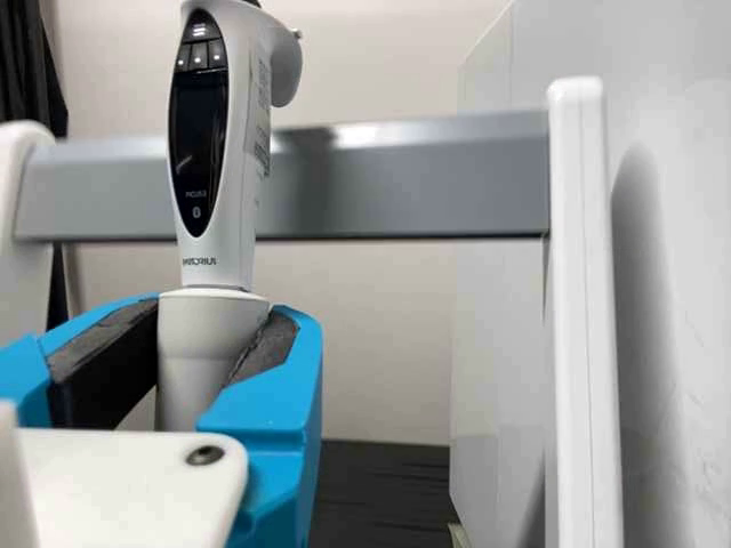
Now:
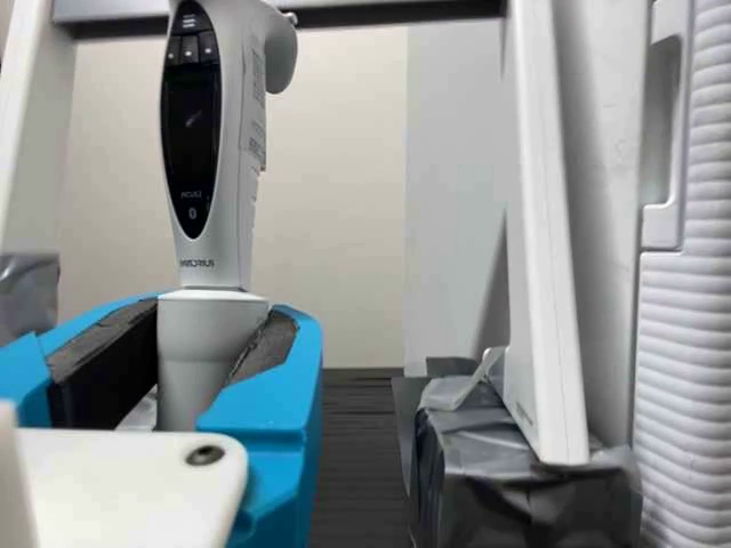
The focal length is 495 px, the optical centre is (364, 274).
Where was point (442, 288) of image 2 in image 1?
[488, 437]
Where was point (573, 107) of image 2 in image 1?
[646, 361]
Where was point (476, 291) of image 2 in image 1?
[523, 484]
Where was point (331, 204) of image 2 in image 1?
[385, 251]
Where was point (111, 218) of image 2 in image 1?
[169, 263]
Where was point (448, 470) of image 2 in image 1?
out of view
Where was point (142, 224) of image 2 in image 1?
hidden
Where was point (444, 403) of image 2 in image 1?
out of view
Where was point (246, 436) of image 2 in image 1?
on the gripper
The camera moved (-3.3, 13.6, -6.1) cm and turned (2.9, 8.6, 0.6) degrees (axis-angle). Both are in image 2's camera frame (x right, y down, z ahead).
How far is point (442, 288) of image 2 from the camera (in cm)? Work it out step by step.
In image 1: (488, 437)
Lens distortion: small
With the camera's turn undone = (488, 437) rotated by (-2.9, -8.6, -0.6) degrees = (415, 460)
Disparity in y = 460 - 288 = 172 px
Pixels from centre = 460 - 274 = 186 px
Depth = (focal length × move down - pixels from centre × move ahead) / disparity = (495 × 13.6 - 186 × (-6.1)) / 172 = (6732 - (-1134.6)) / 172 = 7866.6 / 172 = 45.7 cm
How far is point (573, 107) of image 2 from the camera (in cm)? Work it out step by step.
In image 1: (646, 361)
Lens distortion: small
With the camera's turn undone = (646, 361) rotated by (-2.9, -8.6, -0.6) degrees = (558, 378)
Disparity in y = 378 - 107 = 271 px
Pixels from centre = 378 - 274 = 104 px
Depth = (focal length × move down - pixels from centre × move ahead) / disparity = (495 × 13.6 - 104 × (-6.1)) / 271 = (6732 - (-634.4)) / 271 = 7366.4 / 271 = 27.2 cm
